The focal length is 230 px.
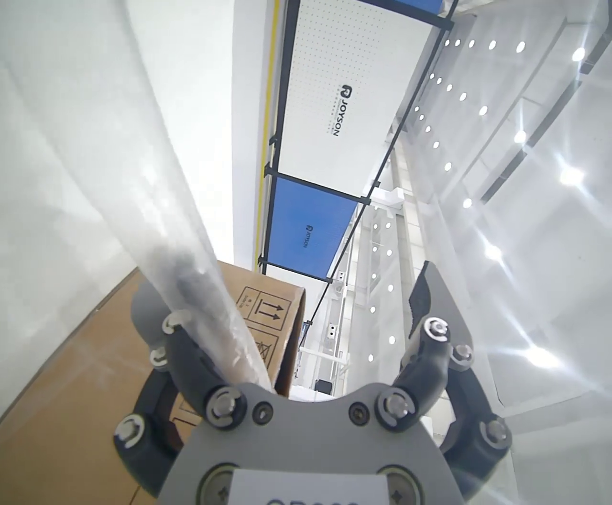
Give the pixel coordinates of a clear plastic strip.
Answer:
(158,190)

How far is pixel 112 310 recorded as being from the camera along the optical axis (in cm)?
18.9

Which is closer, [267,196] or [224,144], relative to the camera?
[224,144]

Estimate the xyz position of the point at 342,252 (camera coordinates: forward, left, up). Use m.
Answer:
(3.127, -0.439, -0.002)

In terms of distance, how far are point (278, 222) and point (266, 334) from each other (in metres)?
2.884

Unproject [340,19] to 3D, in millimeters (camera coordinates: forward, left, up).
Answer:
(1459, -200, 1591)

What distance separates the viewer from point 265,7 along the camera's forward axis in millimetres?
1311

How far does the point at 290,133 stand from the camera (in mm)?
2129

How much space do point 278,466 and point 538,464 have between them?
591.9 centimetres

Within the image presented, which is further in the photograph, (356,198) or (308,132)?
(356,198)

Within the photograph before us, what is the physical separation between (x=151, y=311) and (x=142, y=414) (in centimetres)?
3.2

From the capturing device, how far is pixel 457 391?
0.073 metres

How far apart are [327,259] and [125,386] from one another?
3158 mm

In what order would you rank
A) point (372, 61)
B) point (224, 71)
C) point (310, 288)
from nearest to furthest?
point (224, 71) < point (372, 61) < point (310, 288)

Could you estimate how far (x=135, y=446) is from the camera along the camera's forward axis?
0.058m

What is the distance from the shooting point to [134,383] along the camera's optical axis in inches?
6.30

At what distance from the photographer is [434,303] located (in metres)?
0.094

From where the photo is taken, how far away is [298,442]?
0.169ft
